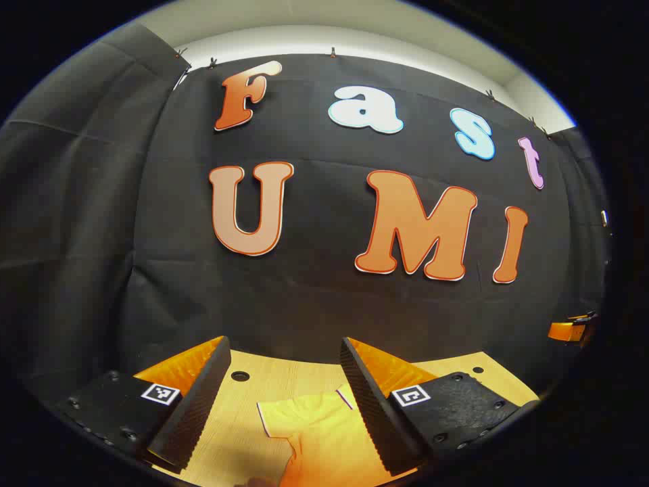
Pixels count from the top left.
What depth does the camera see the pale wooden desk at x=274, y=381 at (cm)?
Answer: Approx. 47.3 cm
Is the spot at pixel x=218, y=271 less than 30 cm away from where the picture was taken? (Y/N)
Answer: N
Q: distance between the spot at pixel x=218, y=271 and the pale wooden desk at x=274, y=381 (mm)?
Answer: Approx. 423 mm
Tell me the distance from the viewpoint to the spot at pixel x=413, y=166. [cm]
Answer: Approx. 54.3 cm
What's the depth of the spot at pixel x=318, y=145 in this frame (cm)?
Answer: Approx. 56.8 cm
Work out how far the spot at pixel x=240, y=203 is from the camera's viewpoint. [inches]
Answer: Approx. 23.9 in
